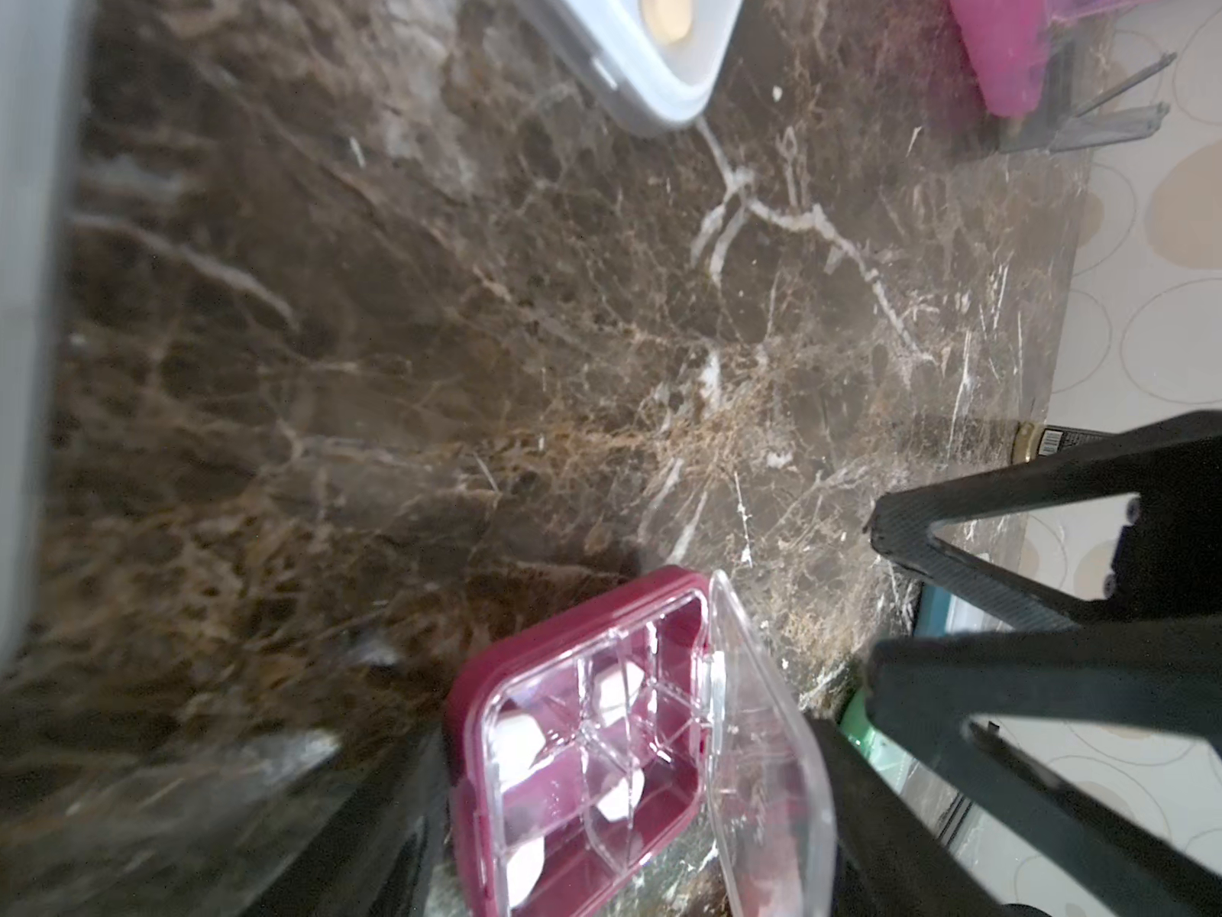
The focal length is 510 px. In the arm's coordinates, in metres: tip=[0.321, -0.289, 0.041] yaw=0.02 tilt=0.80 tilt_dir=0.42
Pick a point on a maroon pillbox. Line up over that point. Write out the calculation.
Maroon pillbox: pixel (583, 740)
Spot straight below the gripper: (557, 701)
Gap right in the picture ≈ 0.007 m
Gap up in the picture ≈ -0.012 m
Picture right, in the arm's axes = (cos(yaw), sin(yaw)) = (cos(0.02), sin(0.02)) = (1.000, 0.020)
Picture up, in the arm's axes = (-sin(yaw), cos(yaw)) = (-0.020, 1.000)
Move = gap right * picture right + gap up * picture up = 0.007 * (1.000, 0.020) + (-0.012) * (-0.020, 1.000) = (0.007, -0.012) m
Target = tip + move = (0.321, -0.289) + (0.007, -0.012) = (0.328, -0.301) m
Distance to move = sqrt(0.007^2 + (-0.012)^2) = 0.014 m
Lined up to begin with (within 0.02 m)? 0.014 < 0.02, so yes
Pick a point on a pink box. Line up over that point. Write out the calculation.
Pink box: pixel (1002, 54)
Spot straight below the gripper: (557, 701)
Gap right in the picture ≈ 0.236 m
Gap up in the picture ≈ 0.187 m
Picture right, in the arm's axes = (cos(yaw), sin(yaw)) = (cos(0.02), sin(0.02)) = (1.000, 0.020)
Picture up, in the arm's axes = (-sin(yaw), cos(yaw)) = (-0.020, 1.000)
Move = gap right * picture right + gap up * picture up = 0.236 * (1.000, 0.020) + 0.187 * (-0.020, 1.000) = (0.232, 0.192) m
Target = tip + move = (0.321, -0.289) + (0.232, 0.192) = (0.553, -0.097) m
Distance to move = sqrt(0.232^2 + 0.192^2) = 0.301 m
Lined up to begin with (within 0.02 m)? 0.301 >= 0.02, so no
